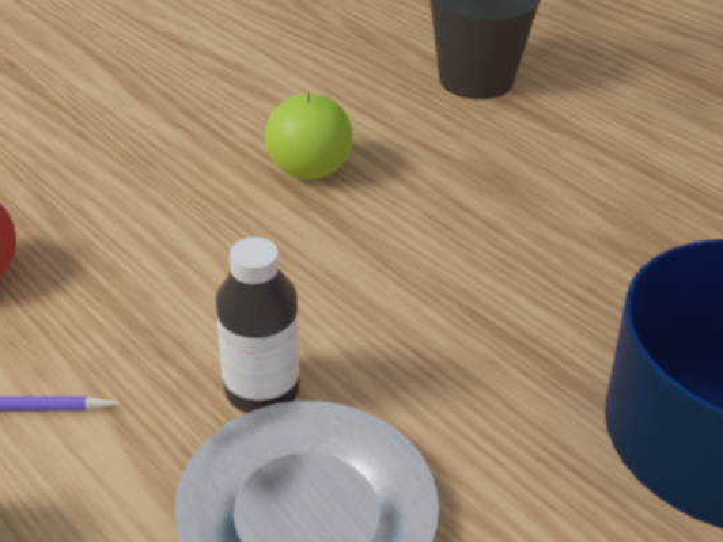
Is the plate at [306, 510] more distant from the camera than 30 cm? Answer in JSON.
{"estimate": true}
From this vantage point, how far off is the bottle at [257, 329]? Report lengths in centimeters. Round it. Answer in JSON.
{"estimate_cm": 67}
I'd like the distance from the camera to the spot at pixel [686, 223]. Report lengths in centimeters. Round it. Answer in JSON.
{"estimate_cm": 89}
